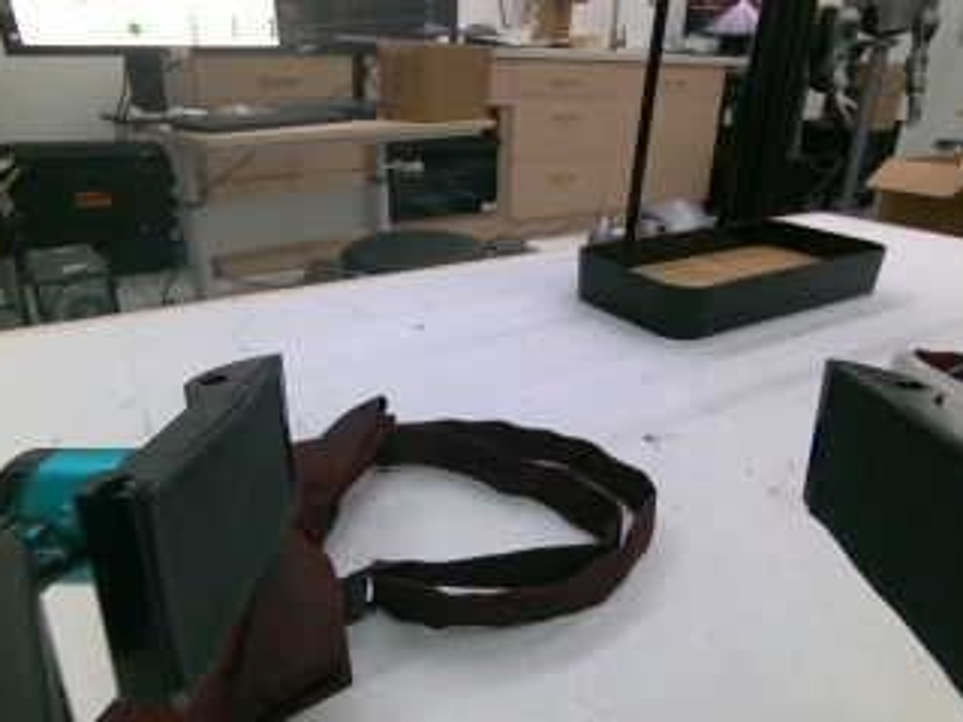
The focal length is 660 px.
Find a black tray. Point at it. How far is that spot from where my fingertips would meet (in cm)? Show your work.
Where the fingertips would meet: pixel (540, 404), depth ≈ 11.4 cm
Black tray: pixel (681, 311), depth ≈ 35.1 cm
Ahead = object depth - fingertip depth = 35.1 - 11.4 = 23.7 cm
Right of the fingertips ≈ 9.6 cm
Down from the fingertips ≈ -3.4 cm
Distance = √(ahead² + right² + down²) = √(23.7² + 9.6² + (-3.4)²) = 25.8 cm
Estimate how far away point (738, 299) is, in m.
0.360
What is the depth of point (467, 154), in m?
2.631
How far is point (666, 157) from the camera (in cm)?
296.2
